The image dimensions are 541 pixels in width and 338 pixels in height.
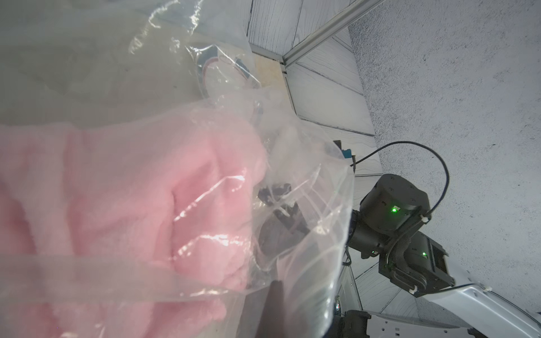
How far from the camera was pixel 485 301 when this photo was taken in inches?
10.88

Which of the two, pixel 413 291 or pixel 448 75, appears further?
pixel 448 75

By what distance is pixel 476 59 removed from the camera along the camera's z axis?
47.9 cm

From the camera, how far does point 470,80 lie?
0.491m

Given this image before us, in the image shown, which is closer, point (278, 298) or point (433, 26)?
point (278, 298)

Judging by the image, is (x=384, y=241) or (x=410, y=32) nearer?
(x=384, y=241)

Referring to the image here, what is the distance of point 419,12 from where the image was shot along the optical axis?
516 millimetres

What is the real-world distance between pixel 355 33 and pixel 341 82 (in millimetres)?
138

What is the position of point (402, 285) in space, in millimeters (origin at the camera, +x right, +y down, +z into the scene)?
(198, 160, 292)

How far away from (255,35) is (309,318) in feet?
1.922

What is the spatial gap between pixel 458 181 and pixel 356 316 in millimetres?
466

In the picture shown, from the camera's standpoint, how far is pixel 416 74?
548 millimetres

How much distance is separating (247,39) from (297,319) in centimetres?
53.9

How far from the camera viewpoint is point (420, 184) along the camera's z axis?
0.604 metres

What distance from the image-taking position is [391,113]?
0.603 m

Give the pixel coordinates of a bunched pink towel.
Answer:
(117,190)

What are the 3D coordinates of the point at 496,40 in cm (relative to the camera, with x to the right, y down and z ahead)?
(54.1, -30.5, 45.9)

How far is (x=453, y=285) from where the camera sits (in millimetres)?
282
